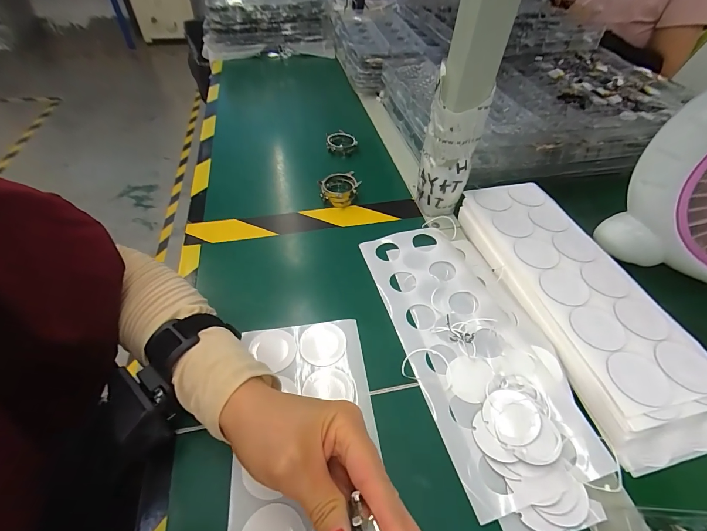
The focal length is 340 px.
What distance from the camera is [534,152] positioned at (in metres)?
0.472

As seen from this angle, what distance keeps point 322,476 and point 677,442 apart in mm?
294

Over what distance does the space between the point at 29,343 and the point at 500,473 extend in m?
0.343

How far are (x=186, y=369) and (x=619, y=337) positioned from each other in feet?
1.150

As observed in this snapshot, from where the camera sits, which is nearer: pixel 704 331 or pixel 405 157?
pixel 704 331

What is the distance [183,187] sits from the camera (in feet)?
5.439

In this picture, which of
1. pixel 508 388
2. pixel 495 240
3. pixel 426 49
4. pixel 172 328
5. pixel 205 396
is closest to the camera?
pixel 205 396

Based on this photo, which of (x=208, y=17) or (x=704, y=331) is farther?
(x=208, y=17)

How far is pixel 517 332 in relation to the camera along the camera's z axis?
0.315 m

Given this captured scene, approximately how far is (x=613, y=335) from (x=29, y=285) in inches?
17.45

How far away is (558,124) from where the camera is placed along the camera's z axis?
47.9 centimetres

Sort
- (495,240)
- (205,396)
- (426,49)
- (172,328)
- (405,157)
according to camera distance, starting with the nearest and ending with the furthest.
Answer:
1. (205,396)
2. (172,328)
3. (495,240)
4. (426,49)
5. (405,157)

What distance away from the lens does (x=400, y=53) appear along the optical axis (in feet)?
2.120

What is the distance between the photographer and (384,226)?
16.94 inches

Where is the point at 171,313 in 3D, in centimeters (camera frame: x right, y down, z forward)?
(-14.3, 3.8, 26.1)

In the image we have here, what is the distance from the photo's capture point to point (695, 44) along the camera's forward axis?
964 mm

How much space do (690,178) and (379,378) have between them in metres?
0.354

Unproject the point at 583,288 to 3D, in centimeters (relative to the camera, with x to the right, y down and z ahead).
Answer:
(22.2, 2.3, 32.7)

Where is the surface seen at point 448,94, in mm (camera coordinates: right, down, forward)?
(109, -197, 388)

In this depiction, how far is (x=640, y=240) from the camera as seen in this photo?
379mm

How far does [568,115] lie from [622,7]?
2.779ft

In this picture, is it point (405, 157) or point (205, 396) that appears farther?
point (405, 157)

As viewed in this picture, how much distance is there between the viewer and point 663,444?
0.885 feet
